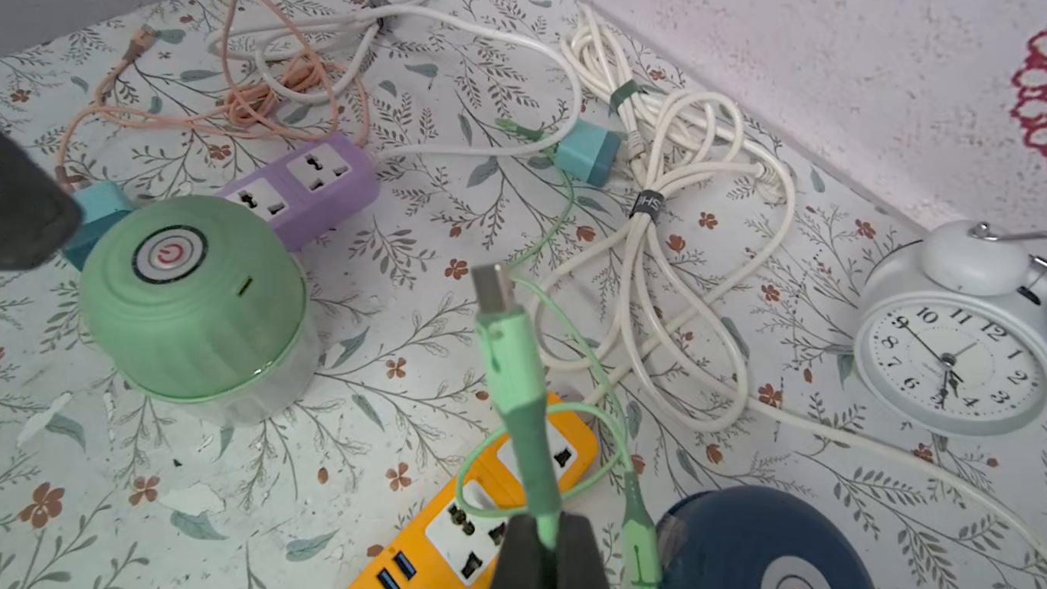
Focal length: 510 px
- Can u tell how long the mint green grinder is
Measure in cm.
- about 12.0cm
- The purple power strip @ 318,183 or the orange power strip @ 435,566: which one is farther away from the camera?
- the purple power strip
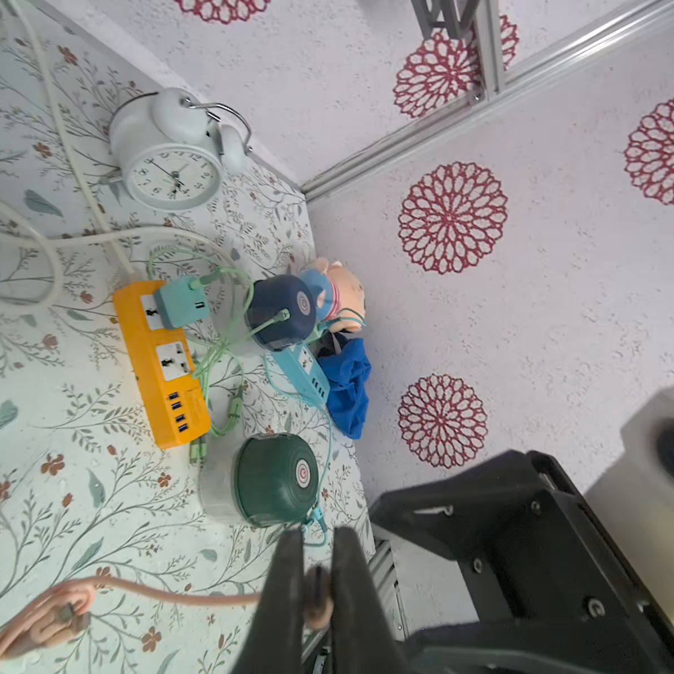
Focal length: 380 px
- Can u tell how long the orange power strip is
Measure in cm.
- about 15.3cm
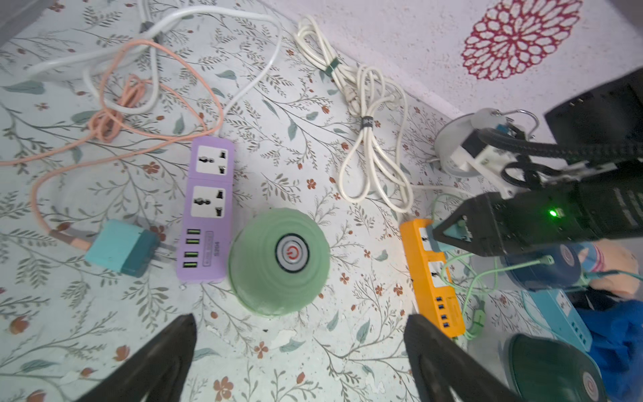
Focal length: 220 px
- Can u tell how long the purple power strip @ 206,235 is
Measure in cm.
- about 15.5cm
